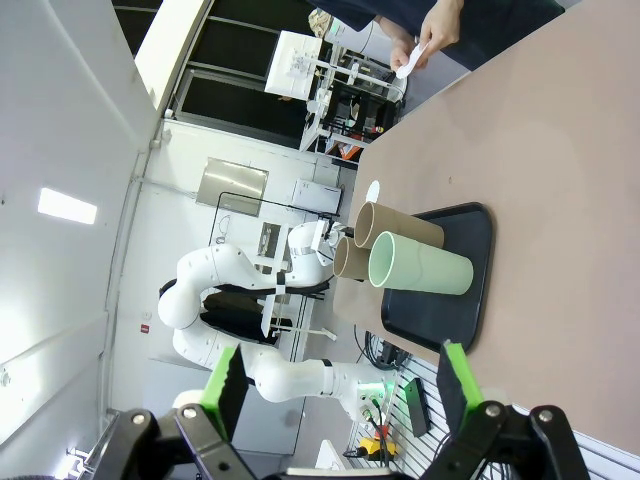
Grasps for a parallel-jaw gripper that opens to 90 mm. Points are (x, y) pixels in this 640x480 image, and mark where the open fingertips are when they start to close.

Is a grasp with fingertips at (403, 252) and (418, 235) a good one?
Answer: Yes

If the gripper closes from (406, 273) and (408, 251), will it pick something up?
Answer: No

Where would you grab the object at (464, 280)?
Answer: [[396, 291], [407, 233]]

